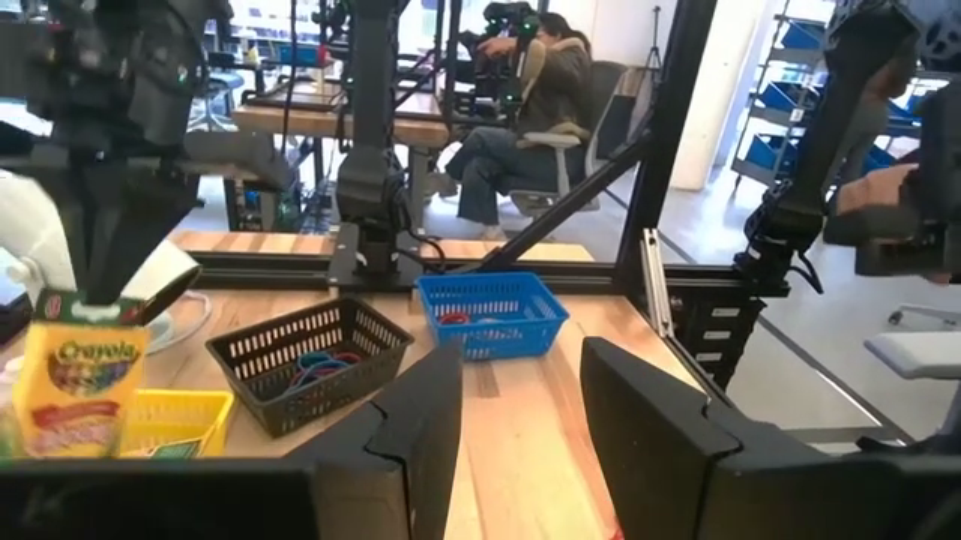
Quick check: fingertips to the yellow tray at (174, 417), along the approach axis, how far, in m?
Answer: around 0.205 meters
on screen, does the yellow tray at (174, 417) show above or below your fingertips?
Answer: below
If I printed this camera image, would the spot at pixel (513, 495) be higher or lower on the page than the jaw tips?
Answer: lower
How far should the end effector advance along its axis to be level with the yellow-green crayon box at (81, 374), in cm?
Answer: around 13.0 centimeters
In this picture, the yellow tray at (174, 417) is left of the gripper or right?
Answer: left
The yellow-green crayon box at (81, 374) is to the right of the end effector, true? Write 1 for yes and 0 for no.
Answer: 0
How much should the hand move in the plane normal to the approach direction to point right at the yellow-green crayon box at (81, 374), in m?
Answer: left 0.230 meters / down 0.085 meters
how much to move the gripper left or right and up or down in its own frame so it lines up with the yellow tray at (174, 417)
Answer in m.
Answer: left 0.242 meters / down 0.169 meters
